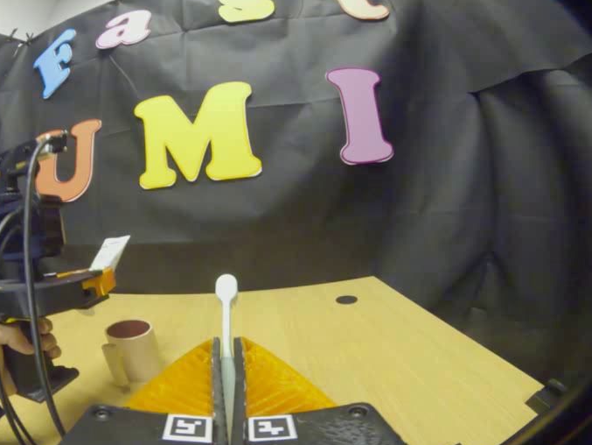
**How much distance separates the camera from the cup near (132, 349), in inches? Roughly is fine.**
12 inches

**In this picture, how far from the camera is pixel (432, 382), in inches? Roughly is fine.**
12 inches

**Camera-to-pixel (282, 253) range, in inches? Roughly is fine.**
30 inches

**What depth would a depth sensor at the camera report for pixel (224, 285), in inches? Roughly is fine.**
6 inches

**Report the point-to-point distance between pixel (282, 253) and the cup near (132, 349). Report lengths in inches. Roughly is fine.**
20 inches

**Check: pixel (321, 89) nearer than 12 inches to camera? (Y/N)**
N

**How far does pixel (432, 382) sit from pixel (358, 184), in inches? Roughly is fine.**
22 inches

